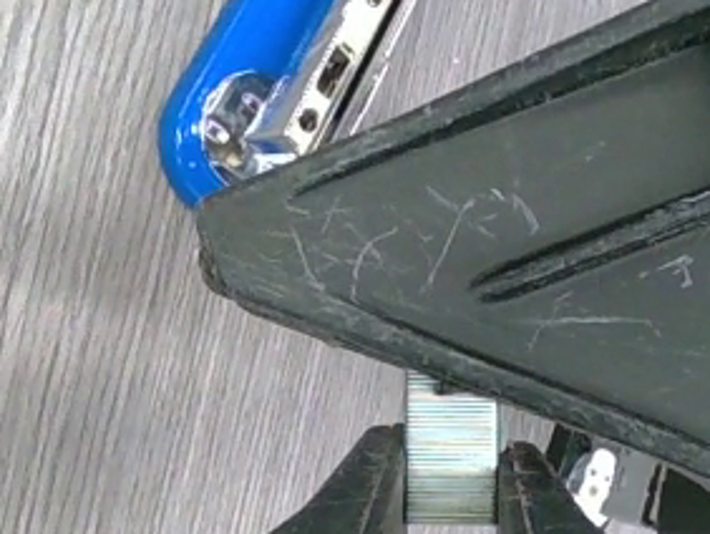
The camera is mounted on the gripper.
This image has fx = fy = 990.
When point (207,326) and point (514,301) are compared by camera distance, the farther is point (207,326).
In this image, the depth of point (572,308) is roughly 120 mm.
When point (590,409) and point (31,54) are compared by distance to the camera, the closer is point (590,409).
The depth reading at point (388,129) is 123 mm.
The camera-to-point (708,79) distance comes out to 120 mm.
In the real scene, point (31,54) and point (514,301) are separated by 137 mm, point to point.
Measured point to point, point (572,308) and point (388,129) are 32 mm apart.
